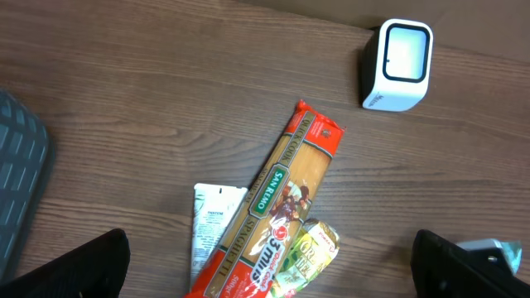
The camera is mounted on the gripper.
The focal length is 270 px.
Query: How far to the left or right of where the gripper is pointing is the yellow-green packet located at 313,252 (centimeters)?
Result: Right by 6.0 cm.
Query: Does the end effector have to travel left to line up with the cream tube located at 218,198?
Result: Yes.
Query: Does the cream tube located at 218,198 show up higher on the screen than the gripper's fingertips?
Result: Yes.
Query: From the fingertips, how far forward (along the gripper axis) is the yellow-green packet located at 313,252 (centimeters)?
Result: Approximately 17.8 cm.
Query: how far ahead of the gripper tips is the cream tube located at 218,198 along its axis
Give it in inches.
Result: Approximately 9.2 in.
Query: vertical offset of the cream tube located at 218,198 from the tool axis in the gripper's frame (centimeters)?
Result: Down by 15.2 cm.
